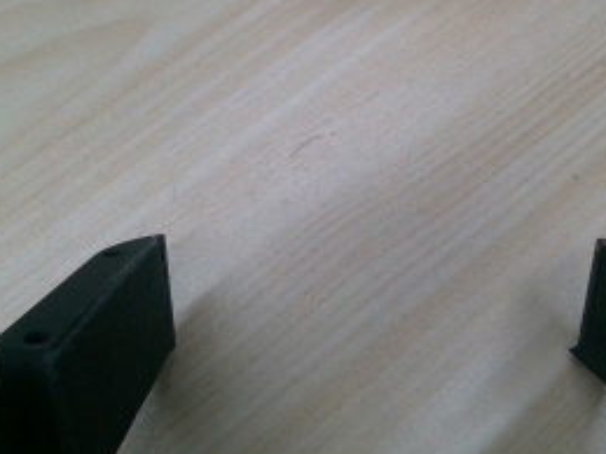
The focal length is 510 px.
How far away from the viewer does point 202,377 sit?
0.102 metres

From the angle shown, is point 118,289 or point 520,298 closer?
point 118,289

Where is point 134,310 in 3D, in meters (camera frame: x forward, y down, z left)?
(0.080, 0.013, 0.026)

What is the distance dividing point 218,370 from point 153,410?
0.048 feet

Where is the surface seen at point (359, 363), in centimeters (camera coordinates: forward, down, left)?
(10.1, 2.7, -1.1)

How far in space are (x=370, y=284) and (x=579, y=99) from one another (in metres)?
0.071

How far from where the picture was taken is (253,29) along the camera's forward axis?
0.138 metres

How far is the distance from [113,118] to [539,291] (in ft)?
0.353

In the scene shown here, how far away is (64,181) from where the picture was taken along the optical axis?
0.122 m

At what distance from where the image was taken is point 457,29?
134 millimetres

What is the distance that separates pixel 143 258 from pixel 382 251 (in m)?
0.050

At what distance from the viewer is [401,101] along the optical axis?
0.126 m

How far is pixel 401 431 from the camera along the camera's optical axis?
0.311 ft

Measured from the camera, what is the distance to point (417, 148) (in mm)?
120

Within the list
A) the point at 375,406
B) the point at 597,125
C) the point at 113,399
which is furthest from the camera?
the point at 597,125

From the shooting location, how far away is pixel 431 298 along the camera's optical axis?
105 mm

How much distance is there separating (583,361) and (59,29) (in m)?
0.153

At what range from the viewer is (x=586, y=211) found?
11.0 centimetres

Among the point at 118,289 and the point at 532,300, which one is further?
the point at 532,300

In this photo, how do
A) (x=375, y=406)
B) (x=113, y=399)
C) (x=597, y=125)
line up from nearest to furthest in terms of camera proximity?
(x=113, y=399)
(x=375, y=406)
(x=597, y=125)

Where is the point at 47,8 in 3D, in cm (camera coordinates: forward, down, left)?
(14.6, -6.1, 7.0)

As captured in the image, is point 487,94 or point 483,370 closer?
point 483,370
